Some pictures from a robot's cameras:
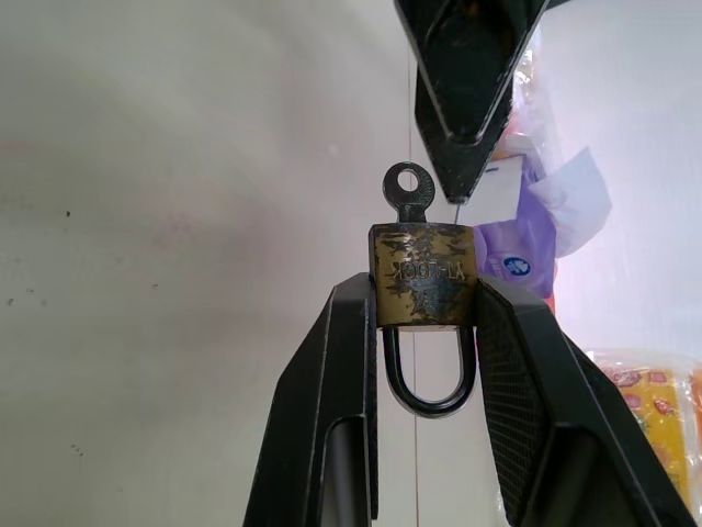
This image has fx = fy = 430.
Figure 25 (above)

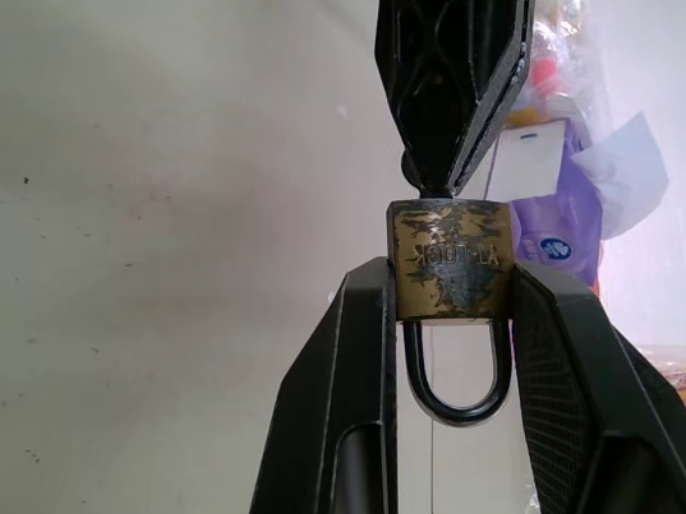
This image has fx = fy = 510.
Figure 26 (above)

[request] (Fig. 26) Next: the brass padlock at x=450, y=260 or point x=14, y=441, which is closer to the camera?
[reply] The brass padlock at x=450, y=260, it seems.
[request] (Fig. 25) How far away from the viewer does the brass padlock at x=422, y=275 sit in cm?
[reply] Approximately 9.5 cm.
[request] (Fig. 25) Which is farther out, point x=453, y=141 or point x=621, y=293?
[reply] I'd go with point x=621, y=293.
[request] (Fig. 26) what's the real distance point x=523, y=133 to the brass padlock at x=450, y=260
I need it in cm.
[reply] Around 31.6 cm.
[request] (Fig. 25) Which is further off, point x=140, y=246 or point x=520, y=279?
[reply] Point x=520, y=279 lies farther out.
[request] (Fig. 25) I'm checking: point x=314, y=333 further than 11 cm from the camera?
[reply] no
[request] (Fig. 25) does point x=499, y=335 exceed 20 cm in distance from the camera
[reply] no
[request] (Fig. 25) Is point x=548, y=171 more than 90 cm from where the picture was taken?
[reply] no
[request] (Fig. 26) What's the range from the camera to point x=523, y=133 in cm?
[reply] Around 37.4 cm.
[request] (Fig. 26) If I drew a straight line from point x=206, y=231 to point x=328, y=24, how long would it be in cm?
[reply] My estimate is 14.1 cm.
